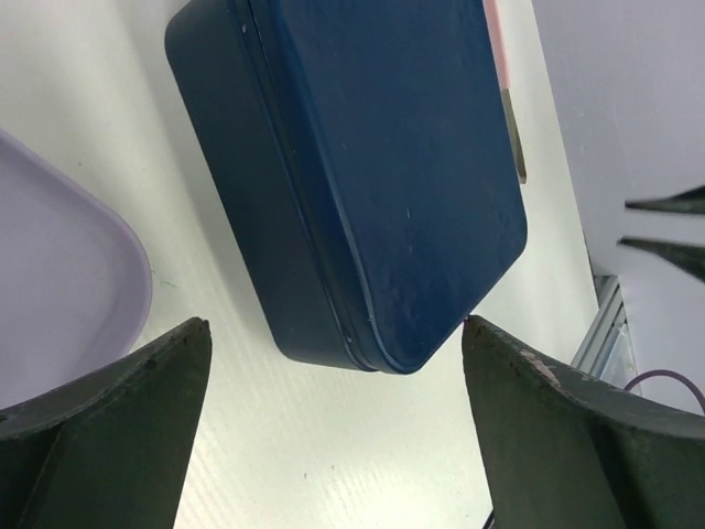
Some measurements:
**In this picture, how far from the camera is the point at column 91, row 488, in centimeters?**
7.6 cm

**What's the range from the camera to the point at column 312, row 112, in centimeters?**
18.1 cm

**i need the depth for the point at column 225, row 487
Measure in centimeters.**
22.0 cm

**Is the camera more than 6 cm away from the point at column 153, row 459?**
Yes

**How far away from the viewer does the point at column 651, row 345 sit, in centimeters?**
70.2 cm

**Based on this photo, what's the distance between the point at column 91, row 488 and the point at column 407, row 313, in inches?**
6.3 in

